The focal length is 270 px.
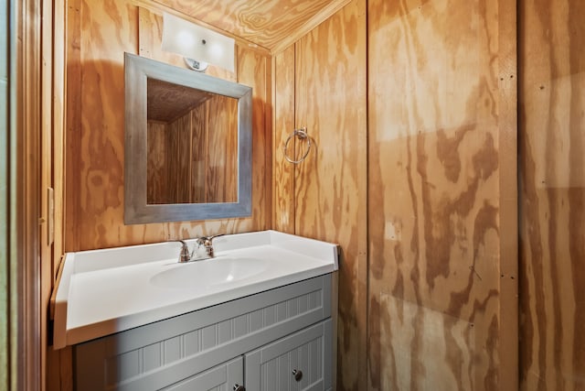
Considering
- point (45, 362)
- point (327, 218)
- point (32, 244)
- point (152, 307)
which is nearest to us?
point (32, 244)

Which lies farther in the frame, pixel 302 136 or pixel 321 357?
pixel 302 136

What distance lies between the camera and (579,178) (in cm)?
71

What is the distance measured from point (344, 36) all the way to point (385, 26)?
0.72 ft

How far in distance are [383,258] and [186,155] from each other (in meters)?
1.09

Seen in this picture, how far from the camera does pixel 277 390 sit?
3.42 feet

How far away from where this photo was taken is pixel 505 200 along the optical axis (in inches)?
32.3

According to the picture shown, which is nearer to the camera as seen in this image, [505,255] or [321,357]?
[505,255]

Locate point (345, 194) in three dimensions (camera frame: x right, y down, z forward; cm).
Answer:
(26, 0, 129)

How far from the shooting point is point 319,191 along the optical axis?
55.6 inches

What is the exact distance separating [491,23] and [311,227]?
3.58 ft

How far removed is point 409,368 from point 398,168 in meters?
0.79

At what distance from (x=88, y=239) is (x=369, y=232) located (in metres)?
1.23

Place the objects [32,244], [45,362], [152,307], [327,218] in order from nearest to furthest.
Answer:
[32,244]
[45,362]
[152,307]
[327,218]

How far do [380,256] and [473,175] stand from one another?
48 centimetres

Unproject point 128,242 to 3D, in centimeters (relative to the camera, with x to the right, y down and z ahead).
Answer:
(-77, 22, 124)

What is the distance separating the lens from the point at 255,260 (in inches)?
53.9

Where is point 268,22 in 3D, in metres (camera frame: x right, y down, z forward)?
(-0.13, -0.93, 1.42)

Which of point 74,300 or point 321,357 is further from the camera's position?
point 321,357

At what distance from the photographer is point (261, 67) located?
5.43ft

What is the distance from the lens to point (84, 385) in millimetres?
687

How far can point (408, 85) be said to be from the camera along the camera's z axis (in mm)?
1050

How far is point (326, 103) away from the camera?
4.49 feet
